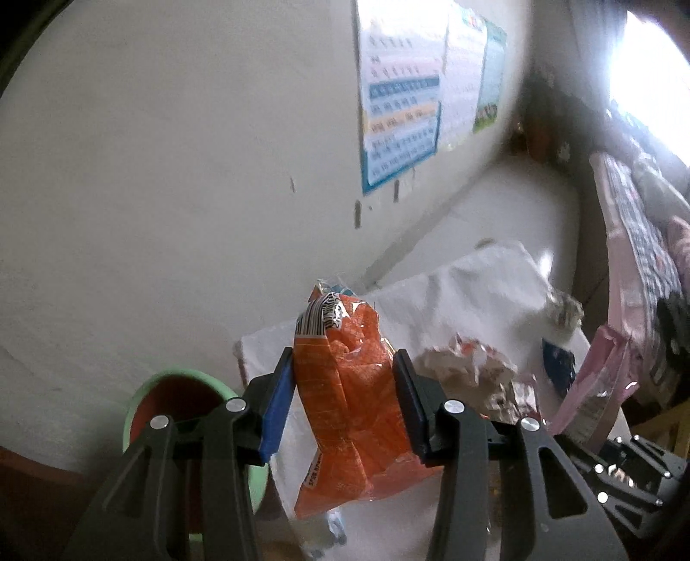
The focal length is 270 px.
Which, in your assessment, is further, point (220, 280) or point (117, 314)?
point (220, 280)

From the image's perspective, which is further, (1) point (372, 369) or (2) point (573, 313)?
(2) point (573, 313)

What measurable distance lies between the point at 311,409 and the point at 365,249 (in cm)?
71.9

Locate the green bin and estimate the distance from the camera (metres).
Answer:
[142, 401], 0.278 metres

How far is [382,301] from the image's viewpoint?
1.294ft

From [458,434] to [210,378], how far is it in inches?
12.98

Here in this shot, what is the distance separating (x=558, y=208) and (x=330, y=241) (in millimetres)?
1601

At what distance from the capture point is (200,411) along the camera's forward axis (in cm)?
32.2

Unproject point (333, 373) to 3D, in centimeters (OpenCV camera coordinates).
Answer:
(-0.5, 3.3, 10.3)

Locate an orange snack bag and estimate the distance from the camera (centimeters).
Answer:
[351,389], 10.5 centimeters

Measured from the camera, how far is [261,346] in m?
0.358

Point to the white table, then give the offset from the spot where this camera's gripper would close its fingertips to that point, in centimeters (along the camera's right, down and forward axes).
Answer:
(478, 280), offset (22.2, -5.4, 27.6)

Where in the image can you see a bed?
[638, 242]

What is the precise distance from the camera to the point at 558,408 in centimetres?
27.1

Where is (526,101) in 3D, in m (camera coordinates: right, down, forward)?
(1.458, -1.539, 1.349)

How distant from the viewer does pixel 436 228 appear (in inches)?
44.57

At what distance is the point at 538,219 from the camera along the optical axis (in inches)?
46.95

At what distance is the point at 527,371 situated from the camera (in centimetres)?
31.2

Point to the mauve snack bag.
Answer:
[603, 384]

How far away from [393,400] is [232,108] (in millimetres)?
396

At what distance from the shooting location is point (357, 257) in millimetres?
799

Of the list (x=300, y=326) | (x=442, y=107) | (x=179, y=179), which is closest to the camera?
(x=300, y=326)
